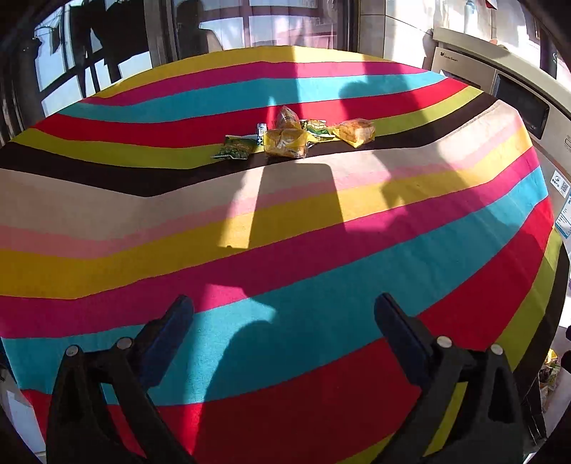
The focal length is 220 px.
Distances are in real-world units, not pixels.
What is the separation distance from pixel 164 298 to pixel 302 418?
0.13 m

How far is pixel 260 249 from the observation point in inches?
7.28

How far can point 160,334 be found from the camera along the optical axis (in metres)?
0.07

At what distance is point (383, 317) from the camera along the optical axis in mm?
98

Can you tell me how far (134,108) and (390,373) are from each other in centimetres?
49.1

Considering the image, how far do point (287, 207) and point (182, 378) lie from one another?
179mm

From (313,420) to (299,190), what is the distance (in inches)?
8.54

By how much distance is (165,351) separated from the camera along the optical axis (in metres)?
0.07

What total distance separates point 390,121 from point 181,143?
15.26 inches

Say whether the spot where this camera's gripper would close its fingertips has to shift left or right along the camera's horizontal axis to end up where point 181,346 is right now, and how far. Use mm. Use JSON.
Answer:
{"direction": "left", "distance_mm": 72}

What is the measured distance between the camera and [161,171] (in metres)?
0.26

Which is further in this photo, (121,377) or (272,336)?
(272,336)

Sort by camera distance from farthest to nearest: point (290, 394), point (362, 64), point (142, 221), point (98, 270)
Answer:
point (362, 64) → point (142, 221) → point (98, 270) → point (290, 394)

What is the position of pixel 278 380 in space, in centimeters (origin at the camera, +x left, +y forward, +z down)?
(0.4, 11.4, 9.0)

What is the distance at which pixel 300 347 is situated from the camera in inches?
5.08

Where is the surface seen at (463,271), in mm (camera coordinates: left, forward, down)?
(-171, 157, 35)

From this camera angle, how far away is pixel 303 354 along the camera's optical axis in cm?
12.6

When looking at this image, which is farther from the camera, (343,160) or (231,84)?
(231,84)

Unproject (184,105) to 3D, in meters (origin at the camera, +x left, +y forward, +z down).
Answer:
(0.177, 0.306, -0.227)

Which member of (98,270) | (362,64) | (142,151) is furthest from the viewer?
(362,64)

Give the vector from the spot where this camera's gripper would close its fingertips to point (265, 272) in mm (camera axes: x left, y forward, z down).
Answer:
(15, 39, -6)

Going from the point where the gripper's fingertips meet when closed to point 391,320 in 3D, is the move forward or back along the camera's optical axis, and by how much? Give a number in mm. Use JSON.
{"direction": "back", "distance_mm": 41}

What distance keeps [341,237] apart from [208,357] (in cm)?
14.5

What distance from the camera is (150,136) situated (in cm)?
27.1

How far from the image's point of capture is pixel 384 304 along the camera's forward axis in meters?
0.10

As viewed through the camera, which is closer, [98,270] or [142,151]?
[98,270]

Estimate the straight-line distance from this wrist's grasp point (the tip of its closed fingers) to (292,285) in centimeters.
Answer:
3.1
